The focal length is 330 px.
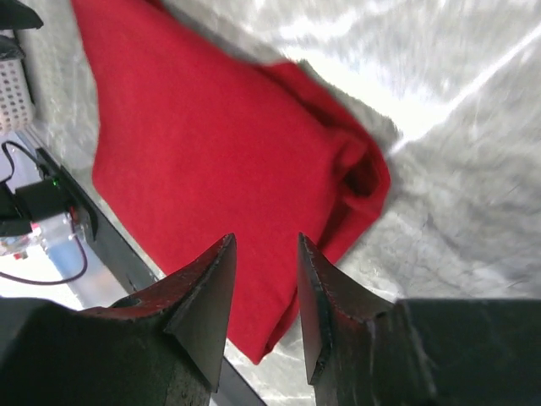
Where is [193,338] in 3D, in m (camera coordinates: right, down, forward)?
(-0.020, 0.033, 0.080)

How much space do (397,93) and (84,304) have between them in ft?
3.219

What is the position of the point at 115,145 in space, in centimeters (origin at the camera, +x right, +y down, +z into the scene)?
(-15.0, -5.2, 30.7)

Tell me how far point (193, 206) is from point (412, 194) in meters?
0.161

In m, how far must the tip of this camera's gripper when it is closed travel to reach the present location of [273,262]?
0.073

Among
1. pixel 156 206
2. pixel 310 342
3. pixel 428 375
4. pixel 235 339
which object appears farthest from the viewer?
pixel 156 206

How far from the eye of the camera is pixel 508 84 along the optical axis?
0.387 ft

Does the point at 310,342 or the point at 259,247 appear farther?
the point at 259,247

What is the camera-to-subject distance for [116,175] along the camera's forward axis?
12.73 inches

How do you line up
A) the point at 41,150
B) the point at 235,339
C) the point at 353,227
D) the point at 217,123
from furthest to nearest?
the point at 41,150 > the point at 235,339 > the point at 217,123 > the point at 353,227

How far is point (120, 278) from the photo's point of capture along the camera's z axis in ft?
1.730

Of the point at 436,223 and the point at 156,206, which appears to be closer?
the point at 436,223

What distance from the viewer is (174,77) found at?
0.213 m

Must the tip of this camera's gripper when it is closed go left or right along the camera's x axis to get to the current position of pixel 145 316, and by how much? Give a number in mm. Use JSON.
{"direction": "left", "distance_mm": 18}

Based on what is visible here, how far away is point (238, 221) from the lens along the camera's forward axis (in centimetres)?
22.7

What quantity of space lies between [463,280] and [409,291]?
0.030m

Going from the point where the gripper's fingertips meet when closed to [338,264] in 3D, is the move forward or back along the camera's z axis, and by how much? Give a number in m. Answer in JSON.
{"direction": "forward", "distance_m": 0.057}

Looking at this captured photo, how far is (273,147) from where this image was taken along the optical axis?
180 mm

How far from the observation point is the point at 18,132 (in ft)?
2.174

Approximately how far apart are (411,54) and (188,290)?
12.4cm

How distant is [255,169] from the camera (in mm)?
198

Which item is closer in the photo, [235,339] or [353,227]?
[353,227]

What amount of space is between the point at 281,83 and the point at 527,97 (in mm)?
106

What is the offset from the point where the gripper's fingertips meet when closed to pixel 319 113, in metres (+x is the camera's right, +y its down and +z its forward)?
(0.026, -0.062, 0.017)

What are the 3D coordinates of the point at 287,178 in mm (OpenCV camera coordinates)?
(6, -12, 182)

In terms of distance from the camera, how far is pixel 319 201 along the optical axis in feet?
0.558

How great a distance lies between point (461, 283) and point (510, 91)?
0.288 ft
